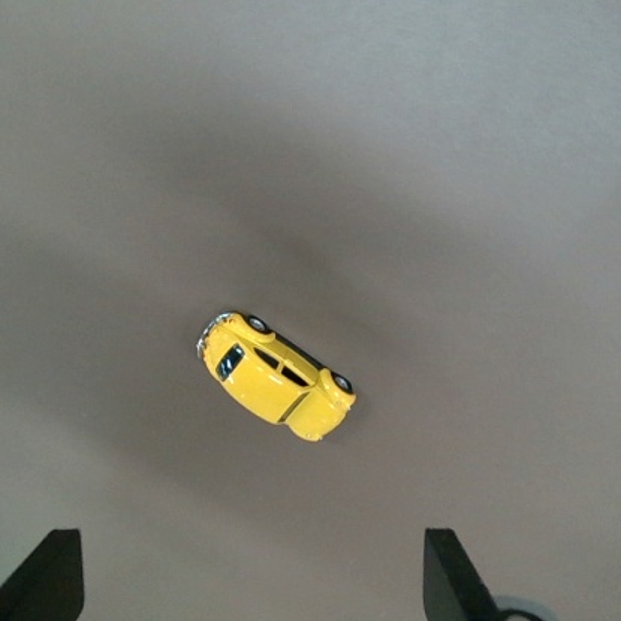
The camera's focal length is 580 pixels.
Input: how far left or right do the fingers have to go to be in line with the yellow beetle car
Measure in cm.
Output: 0.2 cm right
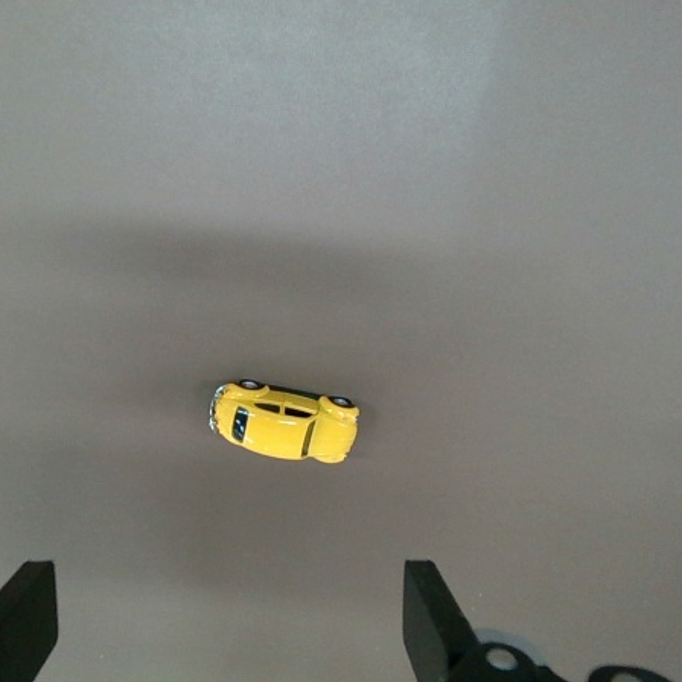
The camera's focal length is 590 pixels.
Input: how far left or right do the fingers have to go to be in line with the yellow beetle car
Measure in cm.
Output: 1.8 cm right
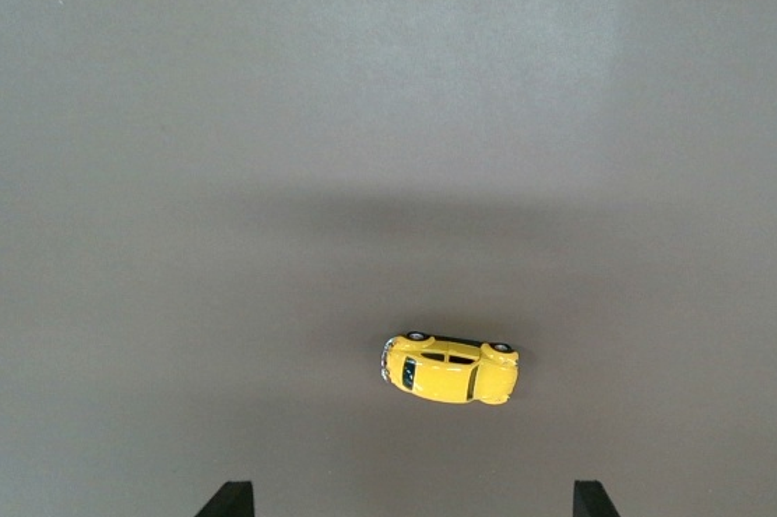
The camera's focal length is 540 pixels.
Input: how far left or right do the fingers have to go to be in line with the yellow beetle car
Measure in cm.
Output: 1.0 cm right
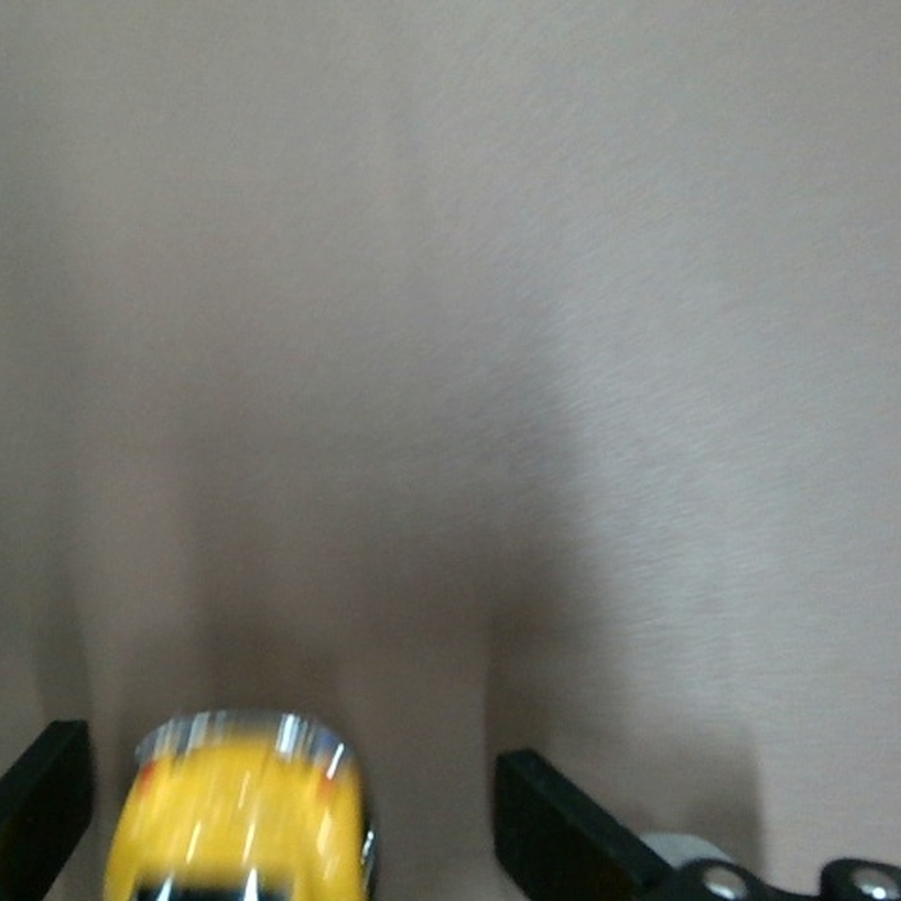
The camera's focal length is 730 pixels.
Input: how far left or right do the fingers have to go to be in line with the yellow beetle car
Measure in cm.
Output: 0.6 cm left
